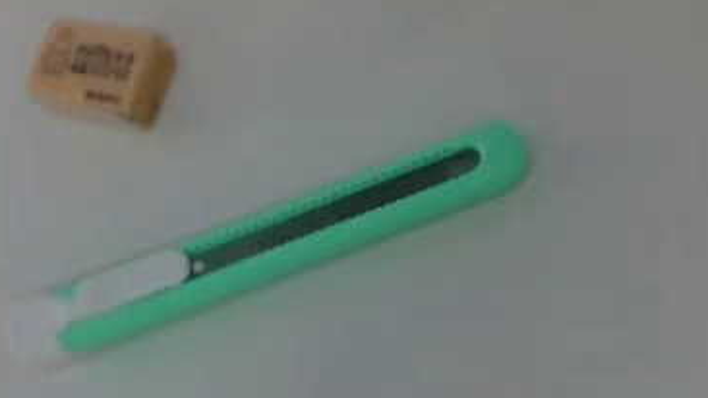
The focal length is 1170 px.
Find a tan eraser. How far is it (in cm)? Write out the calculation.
Location: (95, 70)
Edge pixels: (36, 61), (167, 83)
Apparent size = sqrt((167 - 36)^2 + (83 - 61)^2) = 133 px
True size ≈ 3.4 cm
Distance from the camera = focal length * true size / apparent size = 1170 * 3.4 / 133 = 29.9 cm
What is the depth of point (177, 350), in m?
0.28
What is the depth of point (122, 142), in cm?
29.9
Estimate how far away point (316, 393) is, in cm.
26.2
